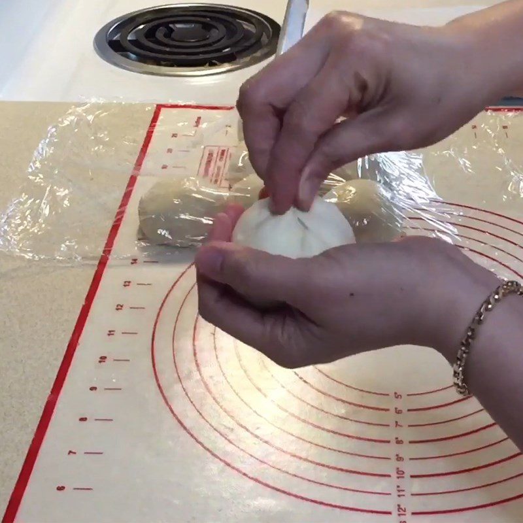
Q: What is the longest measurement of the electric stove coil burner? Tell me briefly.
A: around 188mm
